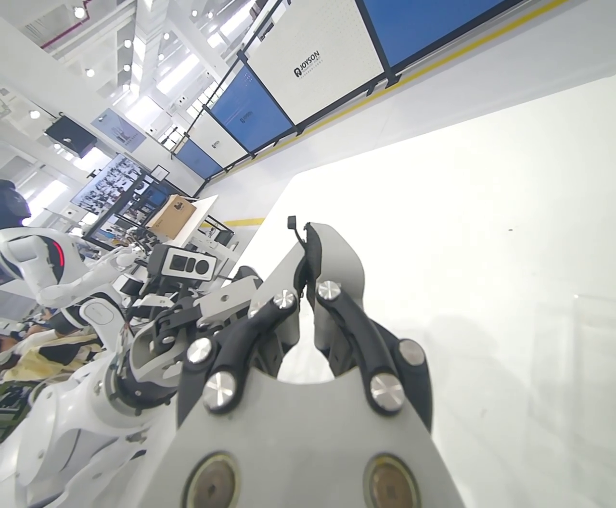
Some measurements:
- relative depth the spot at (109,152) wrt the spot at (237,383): 374 centimetres
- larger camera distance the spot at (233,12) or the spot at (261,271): the spot at (233,12)
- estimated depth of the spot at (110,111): 373 centimetres
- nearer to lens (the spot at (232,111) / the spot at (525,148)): the spot at (525,148)
